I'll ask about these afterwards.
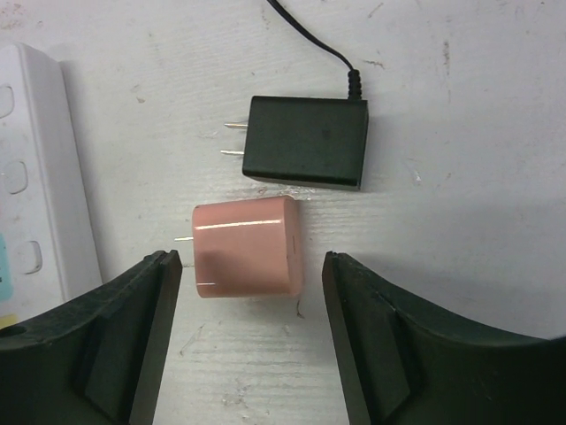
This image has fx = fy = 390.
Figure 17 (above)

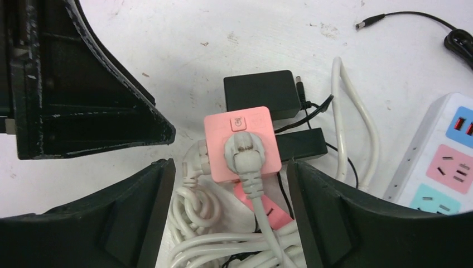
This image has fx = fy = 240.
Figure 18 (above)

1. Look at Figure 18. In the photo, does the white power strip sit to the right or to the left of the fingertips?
right
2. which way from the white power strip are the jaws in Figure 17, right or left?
right
